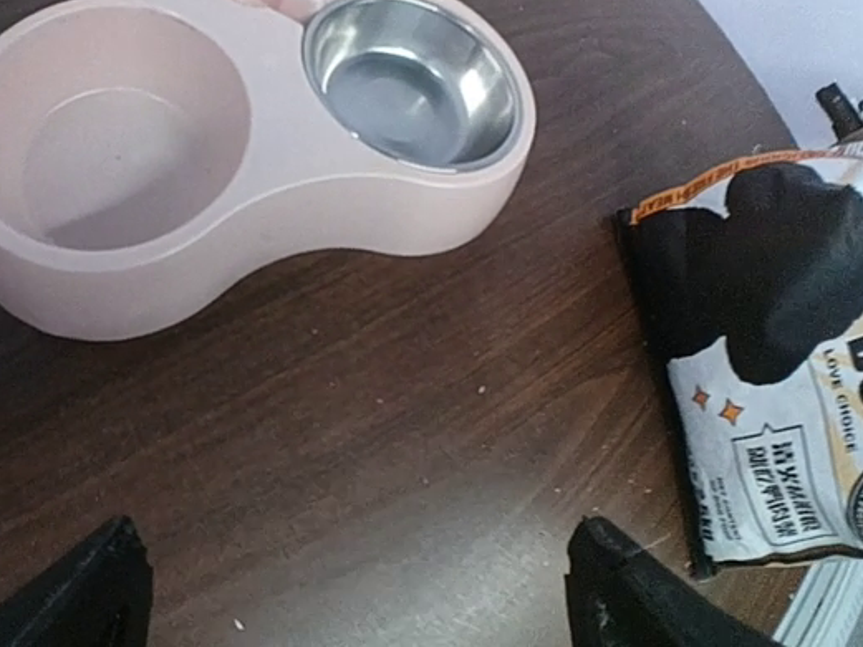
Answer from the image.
Q1. Work out how far the gripper fingertips are from the bag seen at (771, 349).
[A] 24.3 centimetres
[B] 15.8 centimetres
A1. A

